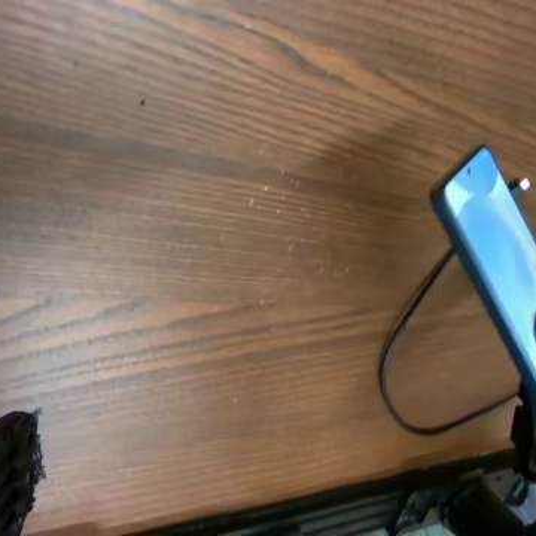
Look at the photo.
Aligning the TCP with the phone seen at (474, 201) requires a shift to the right.
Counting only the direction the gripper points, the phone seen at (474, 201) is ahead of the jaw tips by 158 millimeters.
